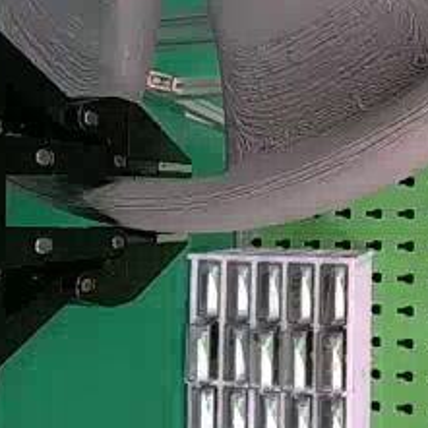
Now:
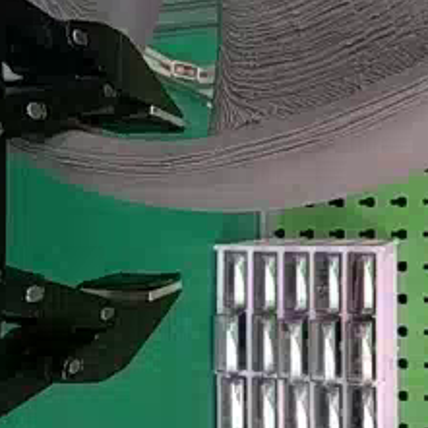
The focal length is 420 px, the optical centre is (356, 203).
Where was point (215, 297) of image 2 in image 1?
[189, 305]
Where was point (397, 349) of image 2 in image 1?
[371, 360]
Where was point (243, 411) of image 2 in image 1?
[212, 419]
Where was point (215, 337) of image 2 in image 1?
[187, 346]
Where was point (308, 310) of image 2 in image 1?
[280, 321]
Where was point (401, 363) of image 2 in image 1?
[375, 373]
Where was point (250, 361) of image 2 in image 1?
[222, 370]
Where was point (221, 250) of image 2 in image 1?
[195, 259]
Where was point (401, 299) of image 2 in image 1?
[375, 309]
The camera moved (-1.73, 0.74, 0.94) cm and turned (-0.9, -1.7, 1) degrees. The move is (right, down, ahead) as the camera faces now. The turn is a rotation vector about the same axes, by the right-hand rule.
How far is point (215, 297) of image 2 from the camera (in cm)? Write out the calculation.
In image 1: (189, 305)
Lens distortion: small
Corrected for the turn = (189, 305) rotated by (0.9, 1.7, -1) degrees = (206, 300)
Disparity in x = 206 - 215 = -9 px, too small to triangulate
Depth ≈ 55.1 cm
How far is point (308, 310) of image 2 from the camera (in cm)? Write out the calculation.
In image 1: (280, 321)
Lens distortion: small
Corrected for the turn = (280, 321) rotated by (0.9, 1.7, -1) degrees = (295, 315)
Disparity in x = 295 - 308 = -13 px
Pixels from centre = 295 - 356 = -61 px
Depth = (focal length * move right - pixels from centre * move ahead) / disparity = (420 * (-1.73) - (-61) * 0.94) / (-13) = (-726.6 - (-57.34)) / (-13) = -669.26 / (-13) = 51.5 cm
